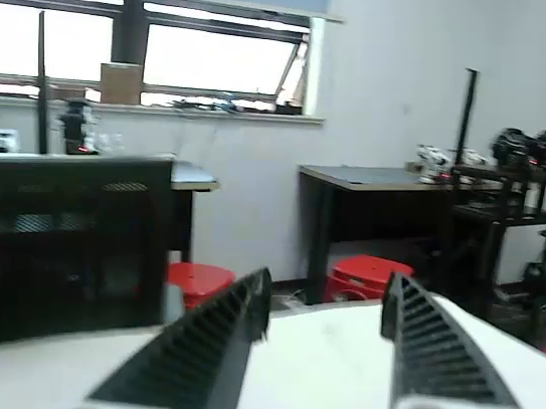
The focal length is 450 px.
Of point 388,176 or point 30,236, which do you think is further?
point 388,176

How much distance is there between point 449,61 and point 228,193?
1.378m

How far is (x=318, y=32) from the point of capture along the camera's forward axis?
2.156 m

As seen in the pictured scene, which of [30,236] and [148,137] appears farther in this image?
[148,137]

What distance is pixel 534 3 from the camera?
7.828 ft

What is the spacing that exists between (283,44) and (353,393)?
202.4cm

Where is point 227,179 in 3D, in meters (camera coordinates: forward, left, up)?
(2.196, 0.217, 0.121)

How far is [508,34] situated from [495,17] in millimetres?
142

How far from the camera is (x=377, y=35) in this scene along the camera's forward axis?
225.7cm

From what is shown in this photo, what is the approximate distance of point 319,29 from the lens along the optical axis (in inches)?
84.72

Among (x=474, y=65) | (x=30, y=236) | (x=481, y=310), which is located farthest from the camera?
(x=474, y=65)

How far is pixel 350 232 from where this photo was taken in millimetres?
2216

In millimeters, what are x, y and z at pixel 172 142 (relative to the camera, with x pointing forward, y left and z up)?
(2092, 455, 283)

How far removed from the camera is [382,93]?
2.330 meters

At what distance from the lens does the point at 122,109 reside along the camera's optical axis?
78.98 inches

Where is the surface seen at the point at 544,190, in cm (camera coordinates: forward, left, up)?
(182.9, -112.6, 5.9)

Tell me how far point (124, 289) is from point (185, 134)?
1515 millimetres

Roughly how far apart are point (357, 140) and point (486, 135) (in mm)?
808

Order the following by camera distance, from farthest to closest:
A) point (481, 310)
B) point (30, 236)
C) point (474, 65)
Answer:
point (474, 65), point (481, 310), point (30, 236)

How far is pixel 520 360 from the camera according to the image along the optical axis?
1.559 ft

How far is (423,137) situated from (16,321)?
220.9 centimetres

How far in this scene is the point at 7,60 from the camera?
6.225ft
